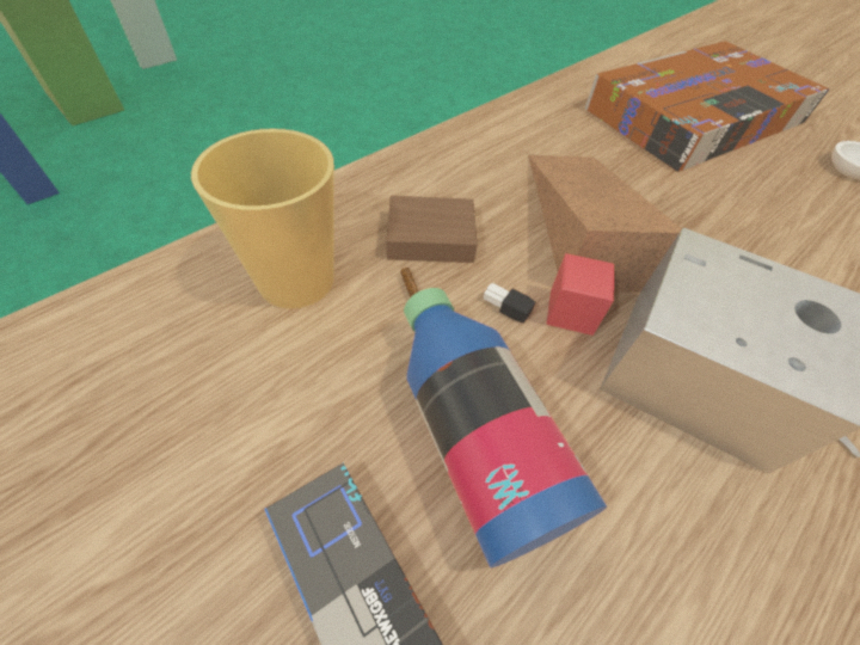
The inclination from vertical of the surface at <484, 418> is 69°.
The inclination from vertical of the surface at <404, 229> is 90°.
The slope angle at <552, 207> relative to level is 90°.
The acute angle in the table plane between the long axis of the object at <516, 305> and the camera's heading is 60°.
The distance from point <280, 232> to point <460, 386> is 5 in.
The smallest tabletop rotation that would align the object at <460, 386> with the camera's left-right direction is 67°.
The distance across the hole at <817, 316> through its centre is 1 in.
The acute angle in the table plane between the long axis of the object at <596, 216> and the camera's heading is 4°.
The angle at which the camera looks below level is 53°.
